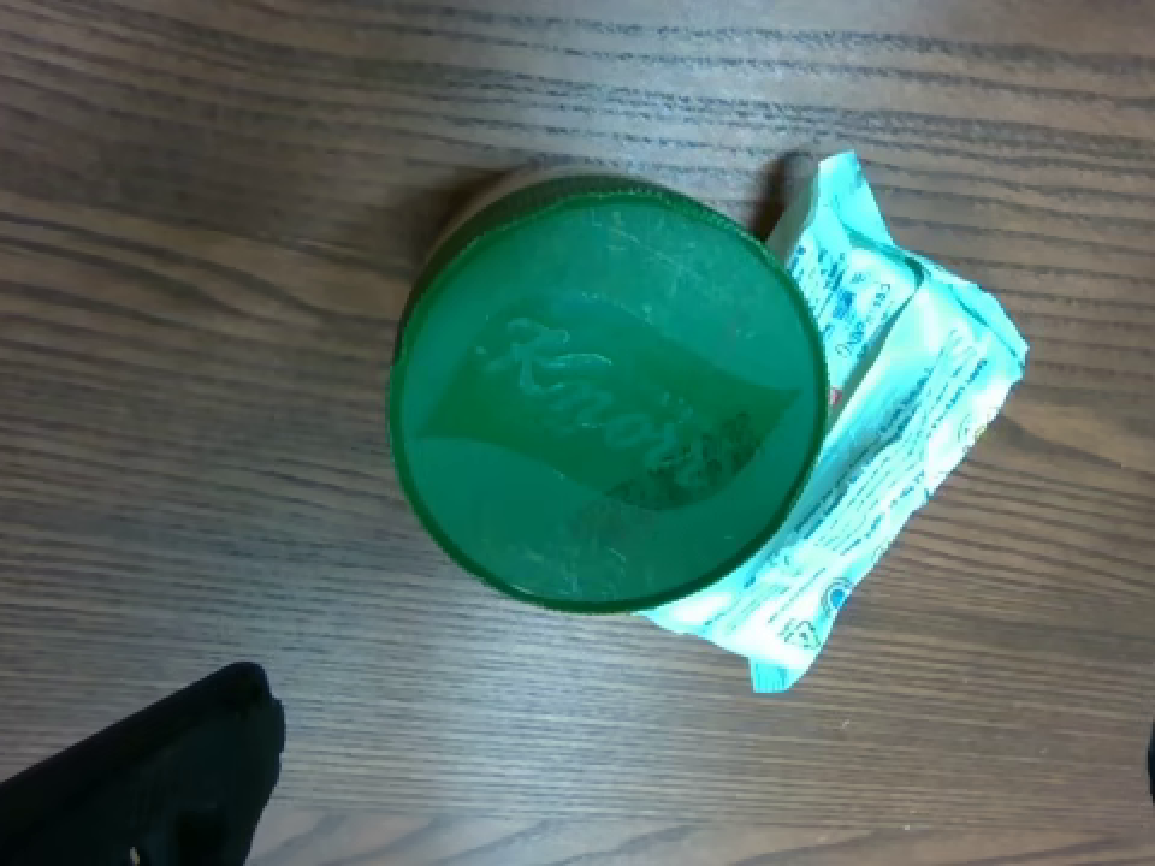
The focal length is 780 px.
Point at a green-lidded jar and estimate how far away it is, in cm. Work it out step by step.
Position in the image: (607, 386)
Edge pixels: (400, 338), (815, 456)
Apparent size = sqrt((815 - 400)^2 + (456 - 338)^2) = 431 px
Real size: about 6.4 cm
Distance = focal length * real size / apparent size = 780 * 6.4 / 431 = 11.6 cm
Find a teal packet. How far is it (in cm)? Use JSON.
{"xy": [925, 340], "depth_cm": 17.5}
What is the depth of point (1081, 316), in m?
0.222
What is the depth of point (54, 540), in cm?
18.7
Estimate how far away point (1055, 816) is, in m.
0.296
